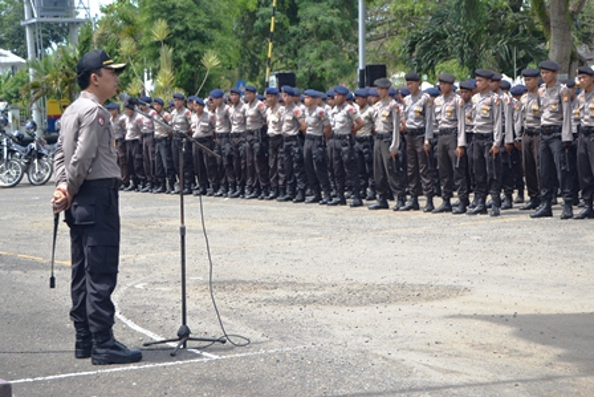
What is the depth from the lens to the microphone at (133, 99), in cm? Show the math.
Edges: (118, 97), (151, 102)
Physical size across the view: about 23.1 cm
Size in pixels = sqrt((151 - 118)^2 + (102 - 97)^2) = 33 px
Focal length: about 1010 px
Distance = focal length * physical size / size in pixels = 1010 * 23.1 / 33 = 707.0 cm
